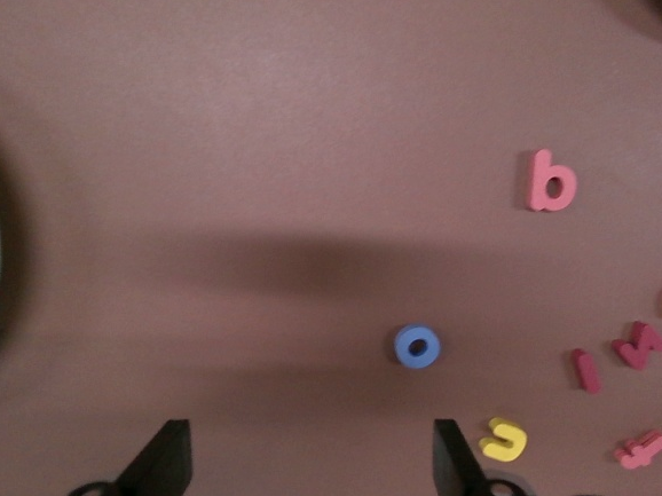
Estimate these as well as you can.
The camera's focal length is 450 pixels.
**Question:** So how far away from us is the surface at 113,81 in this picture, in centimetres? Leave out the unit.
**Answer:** 22.0

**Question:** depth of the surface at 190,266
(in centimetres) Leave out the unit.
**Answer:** 23.8

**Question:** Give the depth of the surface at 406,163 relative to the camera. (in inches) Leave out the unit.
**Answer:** 9.3

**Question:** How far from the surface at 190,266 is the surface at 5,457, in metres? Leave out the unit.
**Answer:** 0.155

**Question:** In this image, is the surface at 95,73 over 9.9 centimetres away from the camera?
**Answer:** yep

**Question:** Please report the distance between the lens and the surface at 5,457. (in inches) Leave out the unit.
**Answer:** 9.8

